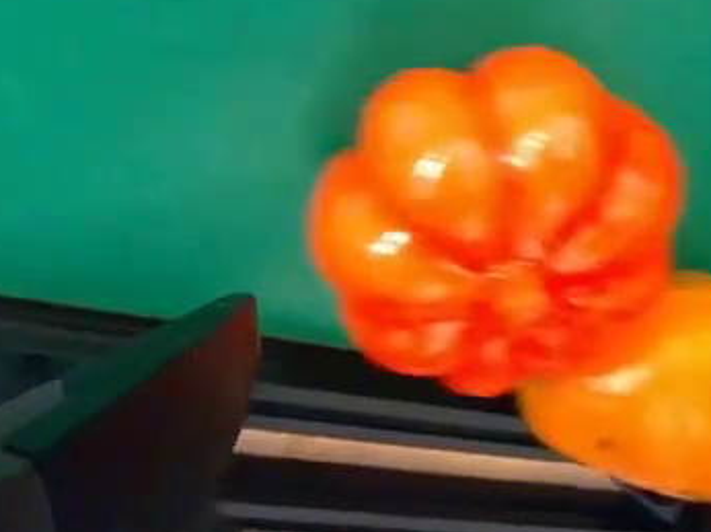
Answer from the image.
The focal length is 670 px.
With scissors working up from the picture's bottom, which of the ribbed orange-red toy tomato located at <496, 218> or the smooth orange fruit located at <662, 403> do they reach first?
[a] the smooth orange fruit
[b] the ribbed orange-red toy tomato
a
Suppose the robot wants the ribbed orange-red toy tomato located at <496, 218> dead centre in its view. Should it rotate the camera left or right?
[a] right
[b] left
a
If a cover slid in from the right edge of the image, would the smooth orange fruit located at <662, 403> be hidden before or after the ribbed orange-red toy tomato located at <496, 218>?
[a] before
[b] after
a
Ranking the objects by how close they appear to the image's bottom edge, closest first, does the ribbed orange-red toy tomato located at <496, 218> rank above the smooth orange fruit located at <662, 403>?
[a] no
[b] yes
a
